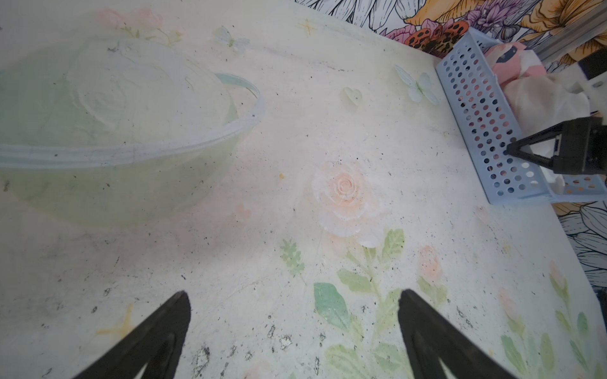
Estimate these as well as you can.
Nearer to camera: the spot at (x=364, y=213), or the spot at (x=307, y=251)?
The spot at (x=307, y=251).
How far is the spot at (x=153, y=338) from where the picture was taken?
About 0.068m.
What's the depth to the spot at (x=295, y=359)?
About 0.195m.
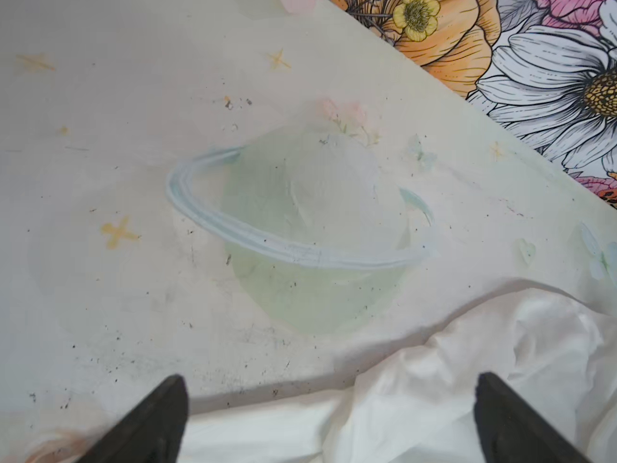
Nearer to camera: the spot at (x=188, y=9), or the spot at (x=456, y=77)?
The spot at (x=188, y=9).
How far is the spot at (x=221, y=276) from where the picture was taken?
About 0.263m.
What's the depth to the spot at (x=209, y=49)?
About 0.306m.
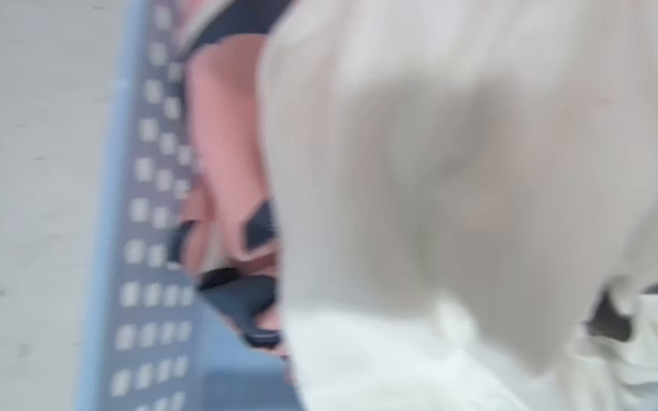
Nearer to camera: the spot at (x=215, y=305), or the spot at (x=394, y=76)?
The spot at (x=394, y=76).
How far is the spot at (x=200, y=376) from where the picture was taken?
About 0.243m.
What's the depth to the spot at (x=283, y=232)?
About 0.171m.
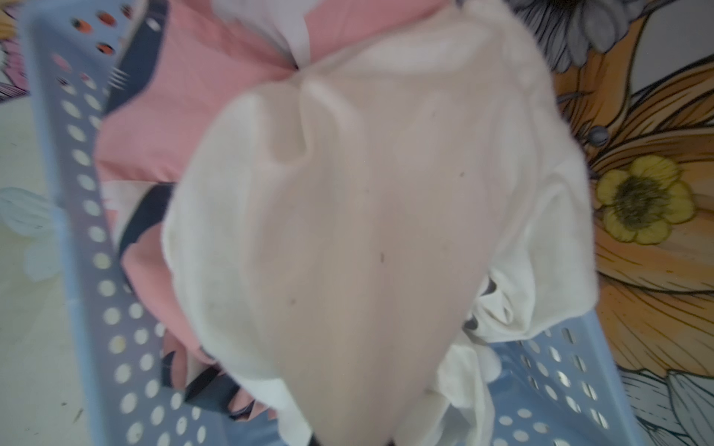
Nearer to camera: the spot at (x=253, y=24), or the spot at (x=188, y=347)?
The spot at (x=253, y=24).
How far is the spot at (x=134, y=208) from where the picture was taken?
About 0.138m.
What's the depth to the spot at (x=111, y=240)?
About 0.145m.
